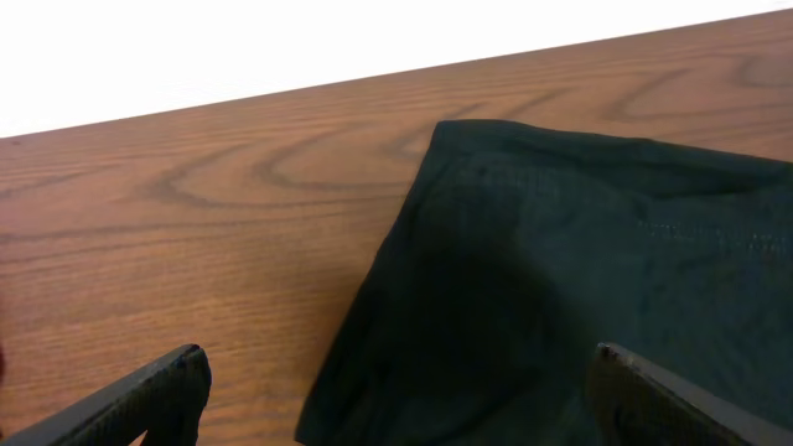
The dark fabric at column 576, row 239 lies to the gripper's right.
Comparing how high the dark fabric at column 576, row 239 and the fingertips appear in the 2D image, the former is higher.
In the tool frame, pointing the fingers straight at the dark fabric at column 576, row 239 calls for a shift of 13 cm right and 6 cm down.
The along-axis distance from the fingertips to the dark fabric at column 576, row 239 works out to 18 cm.
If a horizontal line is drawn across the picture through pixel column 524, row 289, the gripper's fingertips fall below it.
